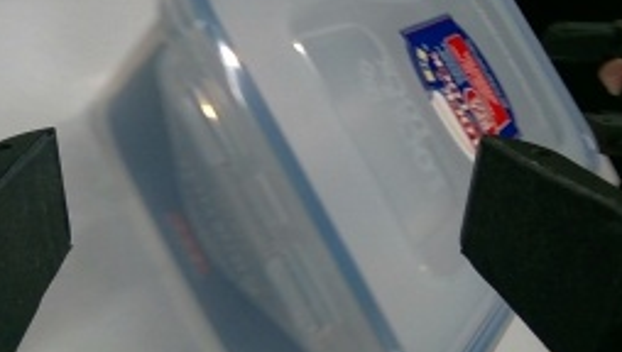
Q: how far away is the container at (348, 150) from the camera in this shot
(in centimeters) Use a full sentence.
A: The distance from the camera to the container at (348, 150) is 13.5 centimetres.
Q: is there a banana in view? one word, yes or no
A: No
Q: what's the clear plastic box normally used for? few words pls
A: Storing food
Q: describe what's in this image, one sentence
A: A translucent plastic container with a red and blue label on its lid sits tilted in view on a pale surface, with two dark gripper fingers at the left and right edges.
